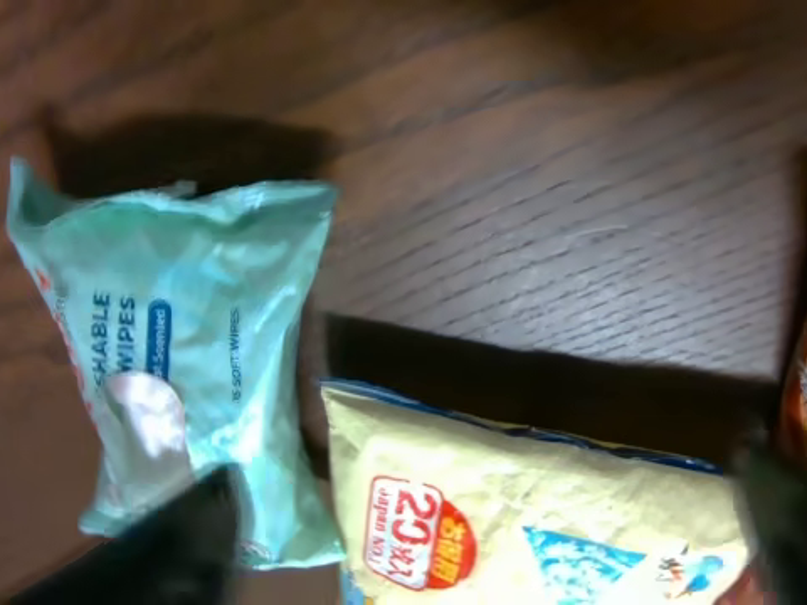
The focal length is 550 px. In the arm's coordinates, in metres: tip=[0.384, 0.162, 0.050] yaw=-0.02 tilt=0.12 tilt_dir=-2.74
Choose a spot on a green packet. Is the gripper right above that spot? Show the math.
Green packet: at (172, 276)
Going straight down, the gripper lands at: (500, 328)
Error right in the picture ≈ -0.071 m
Error up in the picture ≈ 0.025 m
Picture right, in the arm's axes = (cos(yaw), sin(yaw)) = (cos(-0.02), sin(-0.02)) = (1.000, -0.020)
Picture up, in the arm's axes = (-sin(yaw), cos(yaw)) = (0.020, 1.000)
Move = error right × picture right + error up × picture up = -0.071 × (1.000, -0.020) + 0.025 × (0.020, 1.000) = (-0.070, 0.026) m
Goal = tip + move = (0.384, 0.162) + (-0.070, 0.026) = (0.314, 0.188) m
Distance to move = √((-0.070)² + 0.026²) = 0.075 m
Lined up (within 0.02 m)? 0.075 ≥ 0.02, so no
